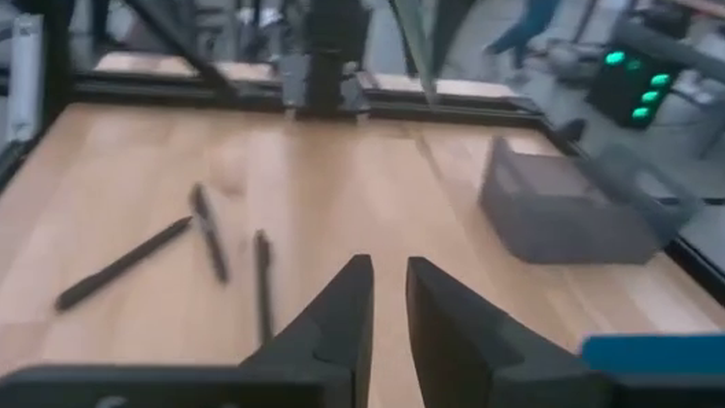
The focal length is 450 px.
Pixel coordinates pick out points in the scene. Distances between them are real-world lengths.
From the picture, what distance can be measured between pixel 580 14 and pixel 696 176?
219.9 cm

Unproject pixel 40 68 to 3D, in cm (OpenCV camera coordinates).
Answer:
(-39.3, -16.6, 52.8)

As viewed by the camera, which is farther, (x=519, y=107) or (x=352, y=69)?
(x=519, y=107)

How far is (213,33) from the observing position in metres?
3.031

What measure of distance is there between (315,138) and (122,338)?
1.216ft

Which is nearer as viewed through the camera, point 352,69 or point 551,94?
point 352,69

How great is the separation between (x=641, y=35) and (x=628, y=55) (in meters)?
0.212

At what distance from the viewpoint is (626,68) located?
11.040ft

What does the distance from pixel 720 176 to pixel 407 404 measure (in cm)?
346.0

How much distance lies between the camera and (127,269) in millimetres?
373

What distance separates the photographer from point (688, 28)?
10.898 ft

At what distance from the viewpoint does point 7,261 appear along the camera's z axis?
35.9 cm

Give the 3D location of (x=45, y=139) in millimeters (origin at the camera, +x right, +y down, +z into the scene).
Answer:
(-375, -77, 513)

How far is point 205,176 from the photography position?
1.650 feet

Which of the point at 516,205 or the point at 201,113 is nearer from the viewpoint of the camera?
the point at 516,205

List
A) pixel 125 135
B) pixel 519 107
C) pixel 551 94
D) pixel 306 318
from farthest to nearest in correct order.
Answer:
pixel 551 94 > pixel 519 107 > pixel 125 135 > pixel 306 318

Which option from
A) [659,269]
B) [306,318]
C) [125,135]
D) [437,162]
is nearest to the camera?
[306,318]

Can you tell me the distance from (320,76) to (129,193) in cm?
31.0

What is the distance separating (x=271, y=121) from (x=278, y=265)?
295 millimetres

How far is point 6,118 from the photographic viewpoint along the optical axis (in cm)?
51.3

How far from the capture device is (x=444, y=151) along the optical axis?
2.132 ft

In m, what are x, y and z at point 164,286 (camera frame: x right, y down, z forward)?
(-0.166, 0.069, 0.367)

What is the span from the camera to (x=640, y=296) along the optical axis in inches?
18.14
